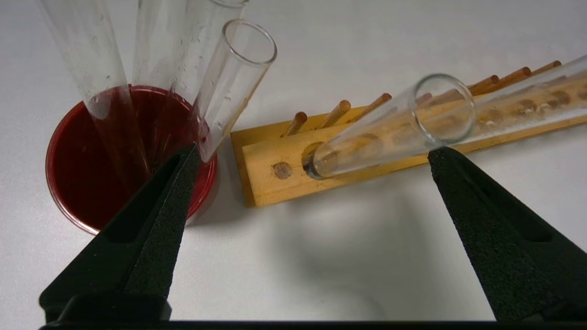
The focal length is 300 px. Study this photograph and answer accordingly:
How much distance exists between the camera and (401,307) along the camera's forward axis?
0.820 feet

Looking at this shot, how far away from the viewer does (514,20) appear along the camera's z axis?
32.4 centimetres

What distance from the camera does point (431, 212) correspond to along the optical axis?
270 mm

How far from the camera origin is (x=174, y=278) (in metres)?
0.23

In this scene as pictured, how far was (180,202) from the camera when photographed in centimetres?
10.0

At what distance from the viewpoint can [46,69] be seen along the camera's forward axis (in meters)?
0.24

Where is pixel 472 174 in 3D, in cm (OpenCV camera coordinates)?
(6.0, 0.4, 9.7)

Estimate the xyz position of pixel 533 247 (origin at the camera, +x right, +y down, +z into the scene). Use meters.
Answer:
(0.059, 0.021, 0.072)

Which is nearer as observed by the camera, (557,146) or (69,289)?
(69,289)

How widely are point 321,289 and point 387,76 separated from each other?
20.5 centimetres

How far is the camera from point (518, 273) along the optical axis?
2.87 inches

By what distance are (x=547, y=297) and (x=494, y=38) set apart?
0.34 m

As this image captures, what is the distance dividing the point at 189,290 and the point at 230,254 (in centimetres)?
4.1

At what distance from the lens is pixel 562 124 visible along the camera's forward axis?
0.999ft

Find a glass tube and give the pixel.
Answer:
(389, 123)

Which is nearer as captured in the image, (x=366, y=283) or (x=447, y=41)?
(x=366, y=283)

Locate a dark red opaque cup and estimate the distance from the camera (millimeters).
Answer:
[82, 174], 162 millimeters

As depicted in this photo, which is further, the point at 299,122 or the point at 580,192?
the point at 580,192

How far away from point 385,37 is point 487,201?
25.2 centimetres
